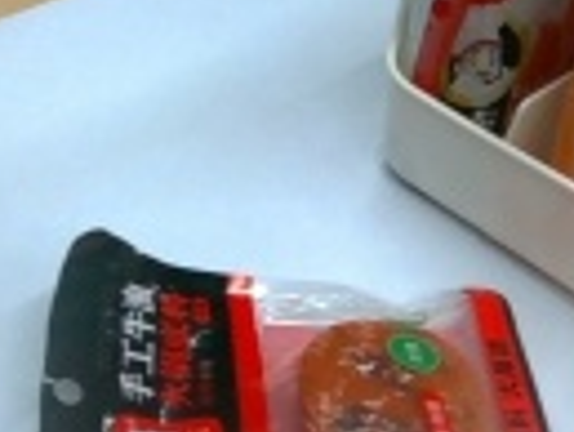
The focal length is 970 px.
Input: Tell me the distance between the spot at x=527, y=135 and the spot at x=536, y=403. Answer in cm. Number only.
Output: 9.9
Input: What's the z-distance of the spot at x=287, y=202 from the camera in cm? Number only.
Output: 37.9
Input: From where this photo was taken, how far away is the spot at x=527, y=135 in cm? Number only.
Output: 34.6
